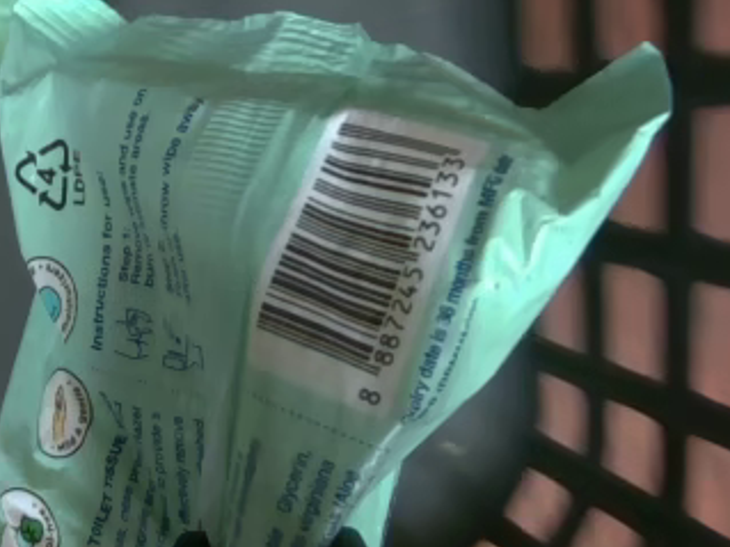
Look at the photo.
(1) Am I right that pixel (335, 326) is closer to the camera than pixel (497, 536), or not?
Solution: Yes.
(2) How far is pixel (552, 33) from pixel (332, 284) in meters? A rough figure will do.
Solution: ~0.11 m.
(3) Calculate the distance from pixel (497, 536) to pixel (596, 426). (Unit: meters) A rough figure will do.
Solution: ~0.05 m.
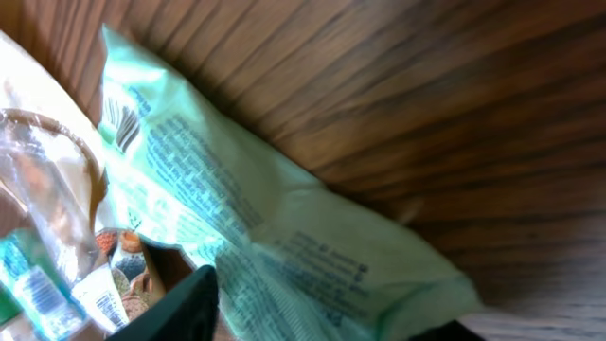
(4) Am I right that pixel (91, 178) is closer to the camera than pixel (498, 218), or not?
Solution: No.
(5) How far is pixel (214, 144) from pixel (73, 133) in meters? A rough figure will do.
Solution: ~0.10 m.
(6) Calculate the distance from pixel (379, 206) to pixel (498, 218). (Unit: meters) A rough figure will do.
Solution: ~0.03 m.
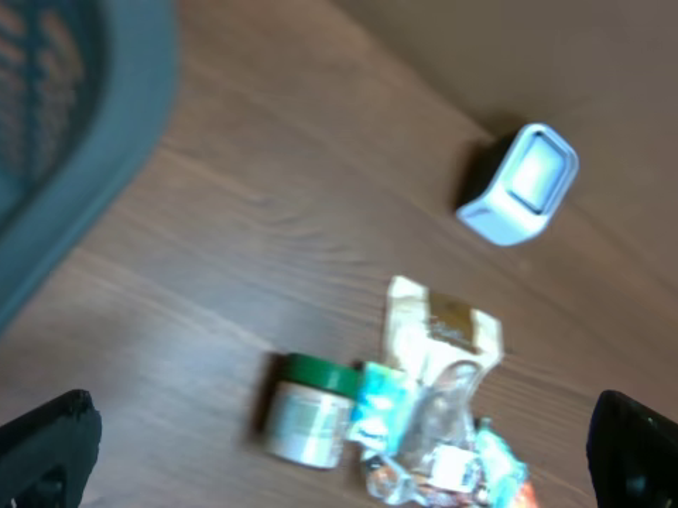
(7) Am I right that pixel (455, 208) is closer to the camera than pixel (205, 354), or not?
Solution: No.
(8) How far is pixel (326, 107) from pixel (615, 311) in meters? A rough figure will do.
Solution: ~0.54 m.
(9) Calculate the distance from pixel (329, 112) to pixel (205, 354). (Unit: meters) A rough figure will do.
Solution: ~0.29 m.
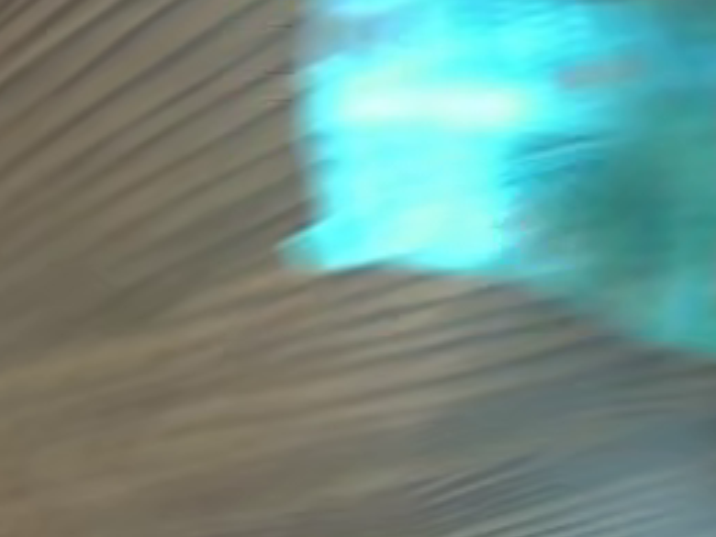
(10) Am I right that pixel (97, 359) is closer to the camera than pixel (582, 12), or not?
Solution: No.
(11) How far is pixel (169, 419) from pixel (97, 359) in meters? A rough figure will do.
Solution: ~0.03 m.
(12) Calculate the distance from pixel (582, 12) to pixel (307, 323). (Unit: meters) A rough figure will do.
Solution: ~0.11 m.
